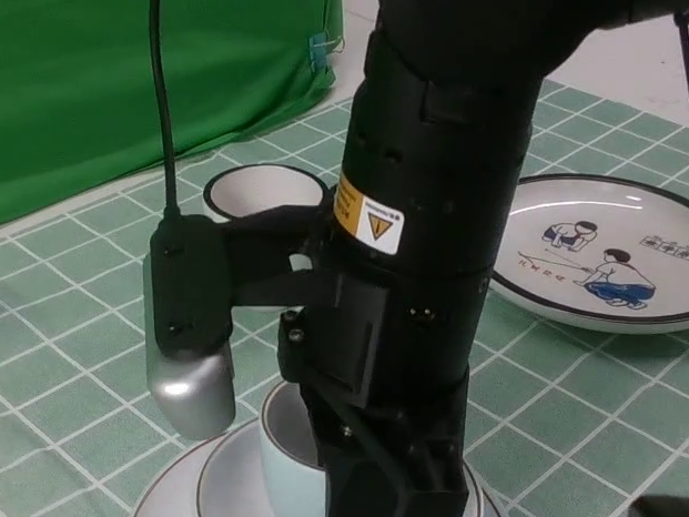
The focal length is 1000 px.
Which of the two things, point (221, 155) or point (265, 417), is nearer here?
point (265, 417)

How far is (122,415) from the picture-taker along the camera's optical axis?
0.549 meters

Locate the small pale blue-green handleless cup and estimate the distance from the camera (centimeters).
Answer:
(293, 493), 41.0 centimeters

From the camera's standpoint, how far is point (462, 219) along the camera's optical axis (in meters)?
0.313

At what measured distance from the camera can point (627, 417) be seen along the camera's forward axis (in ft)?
1.862

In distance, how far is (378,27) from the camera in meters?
0.299

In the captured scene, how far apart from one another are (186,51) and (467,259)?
52.0cm

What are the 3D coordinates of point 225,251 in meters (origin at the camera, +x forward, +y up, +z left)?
(0.343, 0.002, 0.041)

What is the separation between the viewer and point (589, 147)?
2.823 feet

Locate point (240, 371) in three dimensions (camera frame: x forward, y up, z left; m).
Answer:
(0.587, -0.067, 0.062)

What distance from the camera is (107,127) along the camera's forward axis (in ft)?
2.487

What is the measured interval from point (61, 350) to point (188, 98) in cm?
28.2

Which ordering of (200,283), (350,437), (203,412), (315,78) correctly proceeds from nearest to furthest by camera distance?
(203,412), (200,283), (350,437), (315,78)

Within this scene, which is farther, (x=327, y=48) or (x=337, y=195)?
(x=327, y=48)

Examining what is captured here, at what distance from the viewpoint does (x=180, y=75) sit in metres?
0.792

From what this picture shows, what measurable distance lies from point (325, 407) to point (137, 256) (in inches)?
14.08

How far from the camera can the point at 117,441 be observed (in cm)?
53.2

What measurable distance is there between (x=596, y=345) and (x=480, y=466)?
5.46 inches
